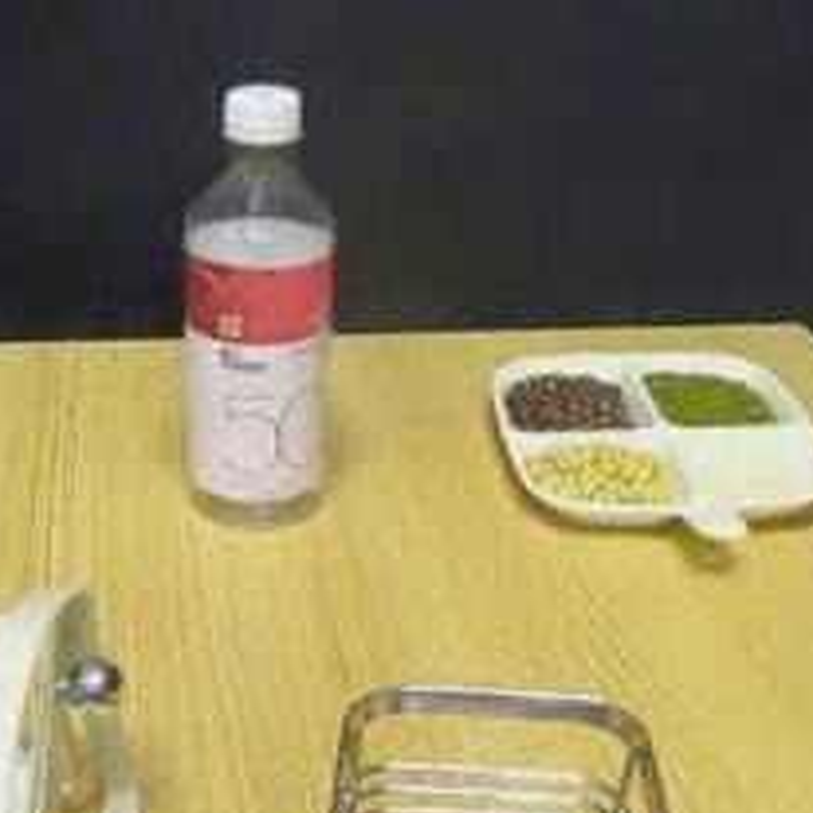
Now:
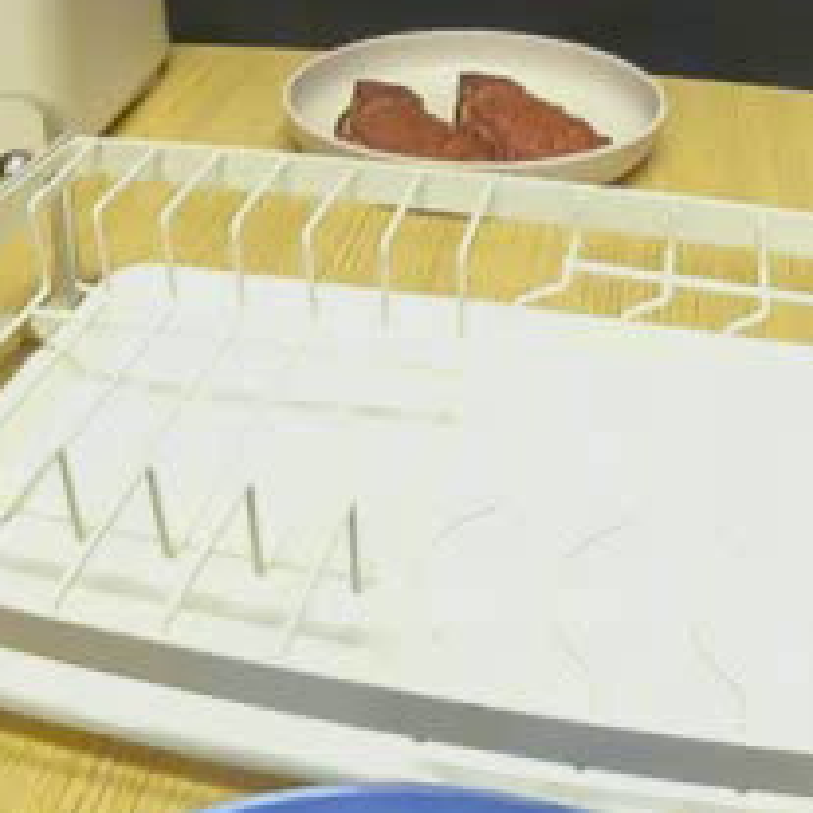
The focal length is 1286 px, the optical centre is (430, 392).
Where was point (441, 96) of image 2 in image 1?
out of view
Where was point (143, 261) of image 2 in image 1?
out of view
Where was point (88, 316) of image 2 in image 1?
out of view
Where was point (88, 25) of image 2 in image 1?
out of view
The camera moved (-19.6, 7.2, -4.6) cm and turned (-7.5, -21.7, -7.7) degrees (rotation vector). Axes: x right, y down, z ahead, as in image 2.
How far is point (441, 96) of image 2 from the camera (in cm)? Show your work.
Match in image 1: out of view, so can't triangulate
Depth ≈ 69.1 cm
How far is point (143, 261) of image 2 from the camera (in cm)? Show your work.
Match in image 1: out of view, so can't triangulate
Depth ≈ 51.9 cm
